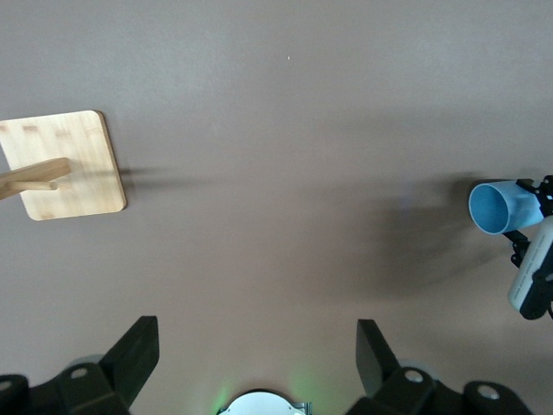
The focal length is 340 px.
Q1. The cup nearer to the lens than the spot at column 234, row 323? Reply YES or NO.
A1. YES

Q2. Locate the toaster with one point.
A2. not in this picture

